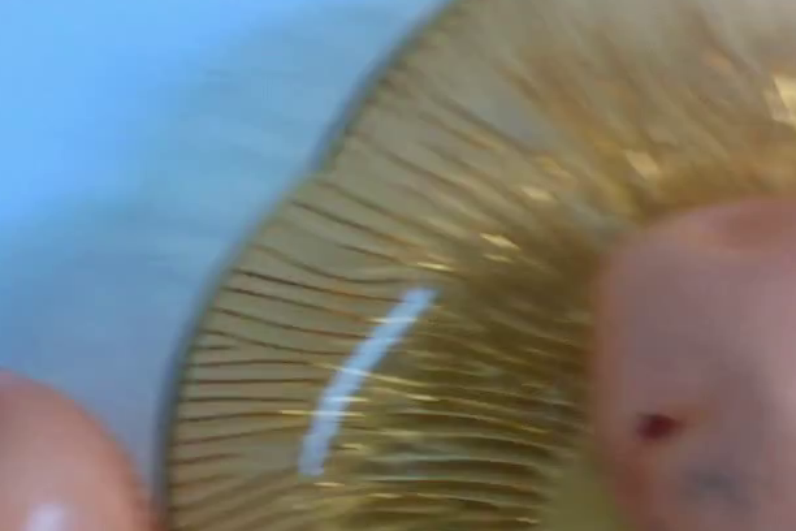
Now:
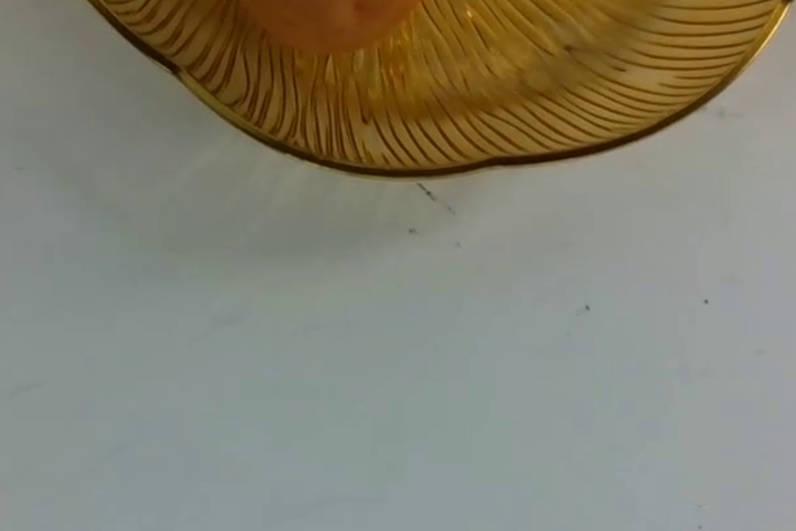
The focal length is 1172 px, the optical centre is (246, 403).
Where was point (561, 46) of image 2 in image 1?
out of view
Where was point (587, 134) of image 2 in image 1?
out of view
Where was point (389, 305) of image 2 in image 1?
out of view
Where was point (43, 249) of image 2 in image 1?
out of view
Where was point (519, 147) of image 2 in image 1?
out of view
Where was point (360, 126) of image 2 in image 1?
out of view
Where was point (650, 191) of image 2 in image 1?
out of view
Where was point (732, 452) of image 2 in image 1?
out of view
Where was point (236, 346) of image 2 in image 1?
out of view
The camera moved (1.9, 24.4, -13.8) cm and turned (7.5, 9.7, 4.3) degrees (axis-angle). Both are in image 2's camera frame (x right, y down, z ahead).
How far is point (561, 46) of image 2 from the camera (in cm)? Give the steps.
Match in image 1: out of view, so can't triangulate
Estimated depth ≈ 35.7 cm
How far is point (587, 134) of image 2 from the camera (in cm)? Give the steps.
Match in image 1: out of view, so can't triangulate
Estimated depth ≈ 33.3 cm
